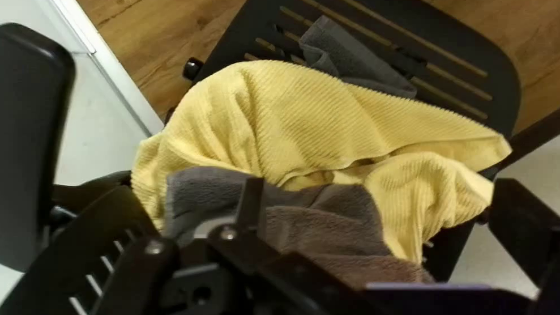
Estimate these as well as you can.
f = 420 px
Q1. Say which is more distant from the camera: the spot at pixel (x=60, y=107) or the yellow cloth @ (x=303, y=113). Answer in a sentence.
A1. In terms of distance to the camera, between the spot at pixel (x=60, y=107) and the yellow cloth @ (x=303, y=113) the larger belongs to the yellow cloth @ (x=303, y=113).

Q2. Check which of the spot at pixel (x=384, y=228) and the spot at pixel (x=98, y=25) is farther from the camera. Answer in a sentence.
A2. In this photo, of the spot at pixel (x=384, y=228) and the spot at pixel (x=98, y=25), the more distant one is the spot at pixel (x=98, y=25).

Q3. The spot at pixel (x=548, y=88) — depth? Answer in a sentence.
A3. The spot at pixel (x=548, y=88) has a depth from the camera of 109.2 cm.

